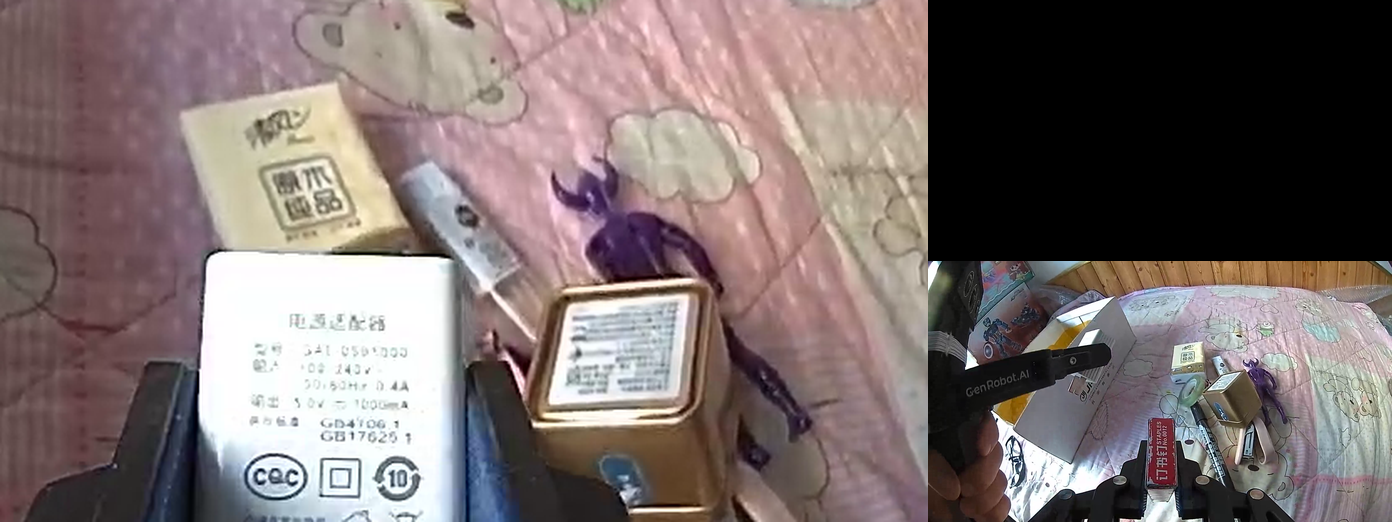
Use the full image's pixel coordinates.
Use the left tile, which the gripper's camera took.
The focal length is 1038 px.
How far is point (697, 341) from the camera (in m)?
0.241
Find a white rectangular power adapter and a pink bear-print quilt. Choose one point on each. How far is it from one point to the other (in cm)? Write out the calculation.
White rectangular power adapter: at (330, 435), depth ≈ 10.9 cm
Pink bear-print quilt: at (920, 188), depth ≈ 39.0 cm
Difference across the image ≈ 25.6 cm
Depth difference = 39.0 - 10.9 = 28.1 cm
Total distance = √(difference across the image² + depth difference²) = √(25.6² + 28.1²) = 38.0 cm
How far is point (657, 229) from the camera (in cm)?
33.0
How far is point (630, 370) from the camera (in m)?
0.244
